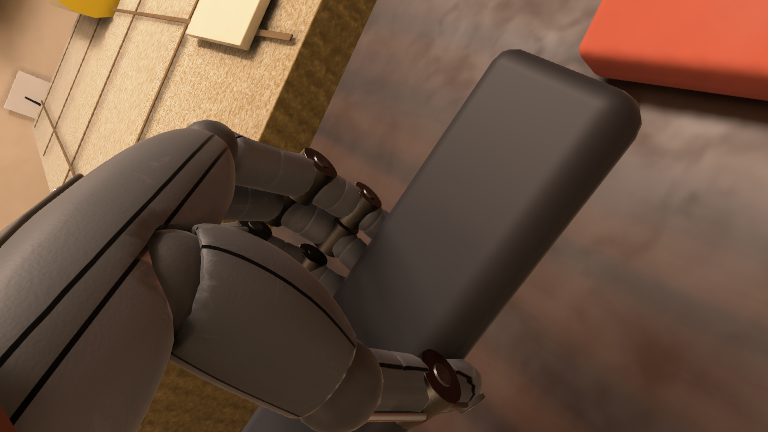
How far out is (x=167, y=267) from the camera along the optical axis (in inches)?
2.92

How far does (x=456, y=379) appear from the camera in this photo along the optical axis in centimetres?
12.0

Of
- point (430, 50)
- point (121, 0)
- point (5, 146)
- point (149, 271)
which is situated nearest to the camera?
point (149, 271)

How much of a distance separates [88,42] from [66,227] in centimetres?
201.6

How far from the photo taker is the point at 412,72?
37.6 cm

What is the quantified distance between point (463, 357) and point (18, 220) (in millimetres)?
107

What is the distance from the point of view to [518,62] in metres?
0.14

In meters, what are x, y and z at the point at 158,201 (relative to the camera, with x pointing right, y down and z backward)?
(-0.038, -0.002, -0.081)

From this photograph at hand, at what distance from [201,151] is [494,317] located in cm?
8.6

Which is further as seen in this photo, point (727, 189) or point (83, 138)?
point (83, 138)

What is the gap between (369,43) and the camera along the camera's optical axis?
42.8 centimetres

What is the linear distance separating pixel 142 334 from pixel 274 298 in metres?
0.02

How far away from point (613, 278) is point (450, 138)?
0.14 m

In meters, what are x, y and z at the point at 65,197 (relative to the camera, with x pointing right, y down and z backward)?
(-0.051, -0.003, -0.077)

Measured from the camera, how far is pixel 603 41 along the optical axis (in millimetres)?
236

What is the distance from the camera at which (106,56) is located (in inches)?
55.89

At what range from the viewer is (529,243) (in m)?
0.12

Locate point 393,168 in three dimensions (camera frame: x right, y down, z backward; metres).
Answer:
(0.007, -0.036, -0.361)

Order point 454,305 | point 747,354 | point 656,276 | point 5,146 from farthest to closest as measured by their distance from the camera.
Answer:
1. point 5,146
2. point 656,276
3. point 747,354
4. point 454,305

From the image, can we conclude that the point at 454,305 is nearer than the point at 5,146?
Yes

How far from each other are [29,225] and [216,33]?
766 mm

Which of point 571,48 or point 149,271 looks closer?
point 149,271

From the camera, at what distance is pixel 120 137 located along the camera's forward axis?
1.07m
